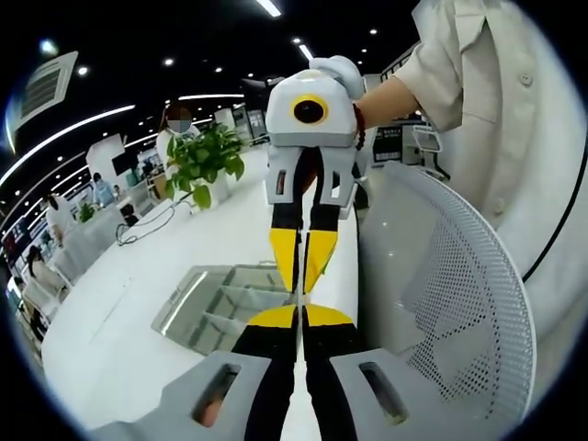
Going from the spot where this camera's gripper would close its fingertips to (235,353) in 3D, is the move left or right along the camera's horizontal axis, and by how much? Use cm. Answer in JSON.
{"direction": "left", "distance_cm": 2.7}

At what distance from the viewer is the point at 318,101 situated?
0.122m

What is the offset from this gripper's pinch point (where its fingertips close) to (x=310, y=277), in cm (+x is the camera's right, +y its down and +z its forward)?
(0.4, -1.8, 1.7)

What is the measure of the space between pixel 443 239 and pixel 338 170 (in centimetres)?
13.5

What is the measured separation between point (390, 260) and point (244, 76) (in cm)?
597.0

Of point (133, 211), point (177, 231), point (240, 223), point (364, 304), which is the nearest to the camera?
point (364, 304)

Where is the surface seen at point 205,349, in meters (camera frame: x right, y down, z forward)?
(-0.127, 0.176, 0.196)

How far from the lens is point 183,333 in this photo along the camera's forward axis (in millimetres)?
211

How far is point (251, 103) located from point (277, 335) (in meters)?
2.160

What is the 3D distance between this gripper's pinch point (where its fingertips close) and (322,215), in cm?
7.1

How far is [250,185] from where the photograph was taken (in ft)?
2.791

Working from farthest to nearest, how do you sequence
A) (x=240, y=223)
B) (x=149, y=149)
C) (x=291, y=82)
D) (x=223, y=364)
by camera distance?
(x=149, y=149) → (x=240, y=223) → (x=291, y=82) → (x=223, y=364)

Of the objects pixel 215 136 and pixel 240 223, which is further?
pixel 215 136

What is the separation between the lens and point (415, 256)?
203 millimetres

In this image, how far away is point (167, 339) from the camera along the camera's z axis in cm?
22.8

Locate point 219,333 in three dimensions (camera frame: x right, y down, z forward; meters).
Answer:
(-0.118, 0.169, 0.233)

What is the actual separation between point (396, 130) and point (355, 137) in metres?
3.038

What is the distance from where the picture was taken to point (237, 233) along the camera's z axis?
49.2cm

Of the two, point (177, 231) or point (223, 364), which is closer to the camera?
point (223, 364)

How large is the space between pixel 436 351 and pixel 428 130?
7.855 feet

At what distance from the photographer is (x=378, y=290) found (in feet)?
0.820

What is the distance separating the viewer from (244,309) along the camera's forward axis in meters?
0.276

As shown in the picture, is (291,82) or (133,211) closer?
(291,82)

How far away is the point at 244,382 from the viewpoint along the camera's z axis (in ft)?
0.139

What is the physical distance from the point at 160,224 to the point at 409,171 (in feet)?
3.008

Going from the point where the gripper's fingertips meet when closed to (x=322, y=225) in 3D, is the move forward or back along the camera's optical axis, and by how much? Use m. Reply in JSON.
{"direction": "forward", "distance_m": 0.028}

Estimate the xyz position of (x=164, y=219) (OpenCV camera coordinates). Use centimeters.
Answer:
(-62.9, -0.2, 75.6)
